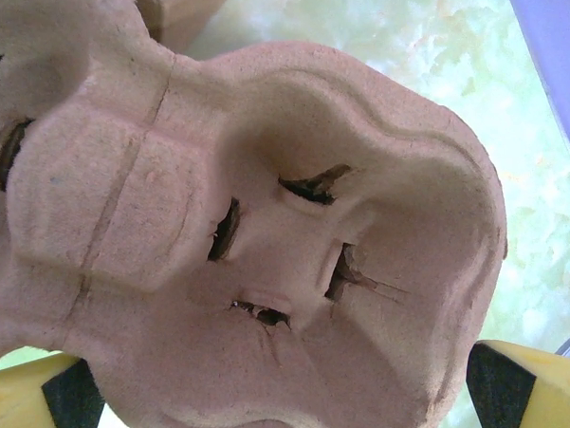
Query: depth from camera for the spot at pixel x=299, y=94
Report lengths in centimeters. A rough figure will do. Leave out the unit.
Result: 8
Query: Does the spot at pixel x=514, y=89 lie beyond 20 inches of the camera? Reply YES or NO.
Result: NO
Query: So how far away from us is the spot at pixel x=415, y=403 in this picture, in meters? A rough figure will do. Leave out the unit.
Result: 0.08
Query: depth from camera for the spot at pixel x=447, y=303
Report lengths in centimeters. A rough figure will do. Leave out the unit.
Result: 9
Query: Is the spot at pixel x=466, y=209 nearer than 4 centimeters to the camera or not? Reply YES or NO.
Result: NO
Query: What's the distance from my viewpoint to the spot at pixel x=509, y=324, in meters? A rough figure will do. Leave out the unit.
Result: 0.22
